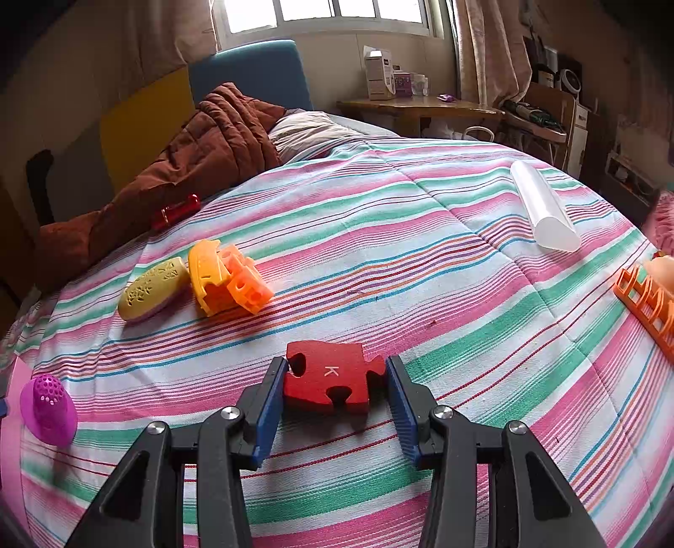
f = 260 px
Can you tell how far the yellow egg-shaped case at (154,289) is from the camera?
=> Close to 164 millimetres.
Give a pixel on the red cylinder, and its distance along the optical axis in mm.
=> (177,213), 270 millimetres
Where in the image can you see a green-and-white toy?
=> This photo doesn't show any green-and-white toy.
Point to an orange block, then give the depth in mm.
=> (225,278), 158 millimetres
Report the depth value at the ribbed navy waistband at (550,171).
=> I can't tell, because I don't see any ribbed navy waistband.
